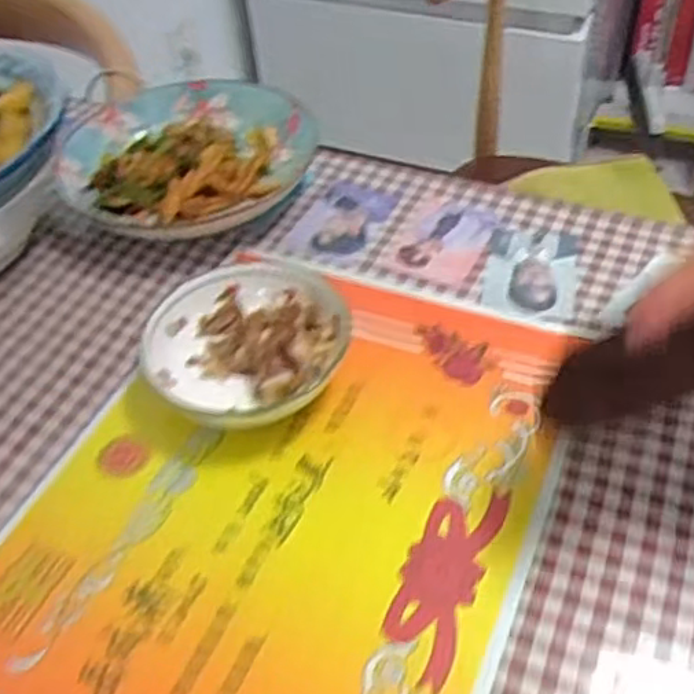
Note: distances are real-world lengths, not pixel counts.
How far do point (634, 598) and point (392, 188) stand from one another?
354 mm

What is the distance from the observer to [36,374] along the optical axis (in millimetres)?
509

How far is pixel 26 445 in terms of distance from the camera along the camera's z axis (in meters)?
0.469

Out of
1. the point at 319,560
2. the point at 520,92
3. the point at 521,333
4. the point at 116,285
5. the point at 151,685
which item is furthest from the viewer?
the point at 520,92

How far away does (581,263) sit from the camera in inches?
21.49

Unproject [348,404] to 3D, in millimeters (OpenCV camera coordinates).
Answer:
(1, 35, 479)

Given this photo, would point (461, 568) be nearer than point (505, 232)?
Yes

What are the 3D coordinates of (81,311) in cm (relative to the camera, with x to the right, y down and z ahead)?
(-18.1, -2.4, 54.4)

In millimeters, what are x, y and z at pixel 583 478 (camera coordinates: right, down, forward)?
(126, 70, 425)

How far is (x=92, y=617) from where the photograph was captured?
394 mm

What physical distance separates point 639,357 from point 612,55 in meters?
1.946

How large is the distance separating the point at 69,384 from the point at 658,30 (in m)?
1.698

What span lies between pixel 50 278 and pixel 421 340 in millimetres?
270

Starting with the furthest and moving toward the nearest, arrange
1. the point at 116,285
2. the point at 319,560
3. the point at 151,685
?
the point at 116,285, the point at 319,560, the point at 151,685

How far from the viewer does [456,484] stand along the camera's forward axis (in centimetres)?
43.1

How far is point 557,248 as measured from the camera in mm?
558

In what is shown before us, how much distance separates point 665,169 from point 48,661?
5.351 ft

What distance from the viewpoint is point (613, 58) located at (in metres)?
2.073

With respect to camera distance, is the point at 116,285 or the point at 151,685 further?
the point at 116,285

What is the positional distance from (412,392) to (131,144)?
32.1 cm

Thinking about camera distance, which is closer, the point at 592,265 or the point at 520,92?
the point at 592,265

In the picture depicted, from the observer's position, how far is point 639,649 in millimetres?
368

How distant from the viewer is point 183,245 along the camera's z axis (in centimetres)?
57.6
